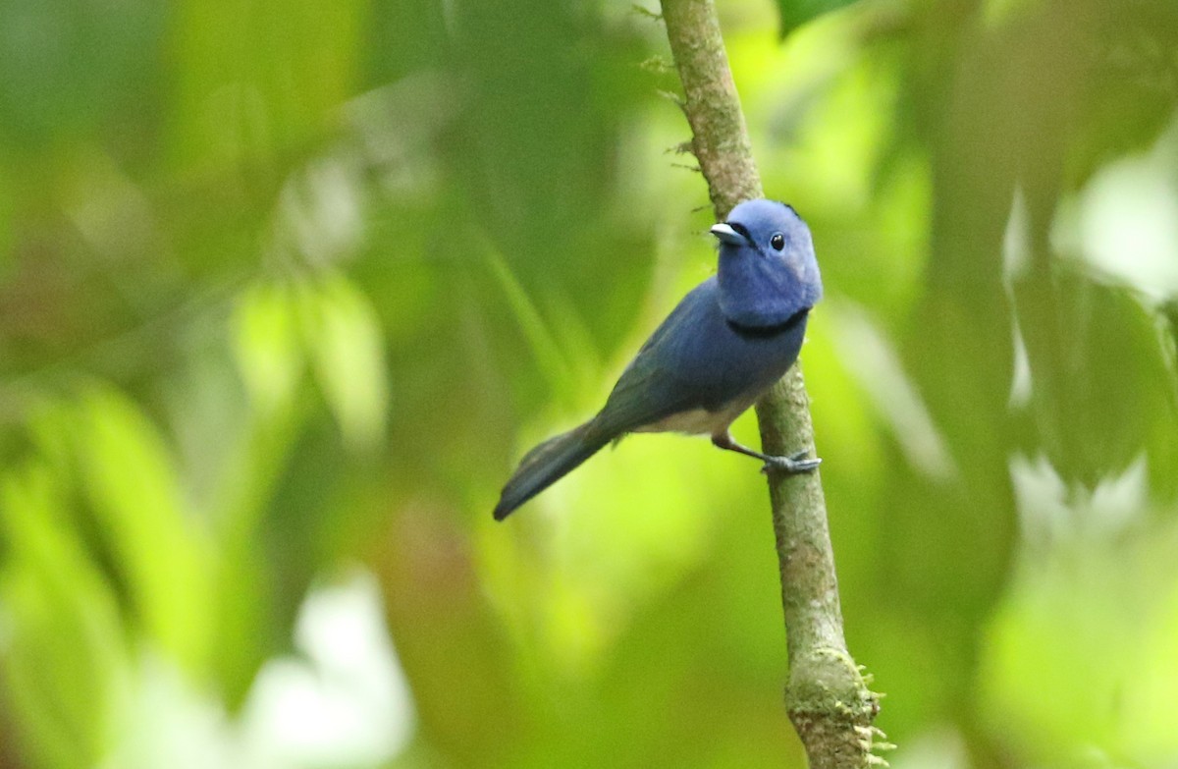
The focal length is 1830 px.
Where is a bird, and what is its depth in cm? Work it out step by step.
Location: (703, 352)
Endpoints: (496, 520), (812, 246)
Span in the image = sqrt((812 - 496)**2 + (520 - 246)**2) = 418 px
Physical span ~ 11.8 cm
Depth = focal length * physical span / span in the image = 1830 * 11.8 / 418 = 51.7 cm
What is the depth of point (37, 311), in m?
0.576
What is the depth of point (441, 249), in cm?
54.3
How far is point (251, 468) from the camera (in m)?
0.507
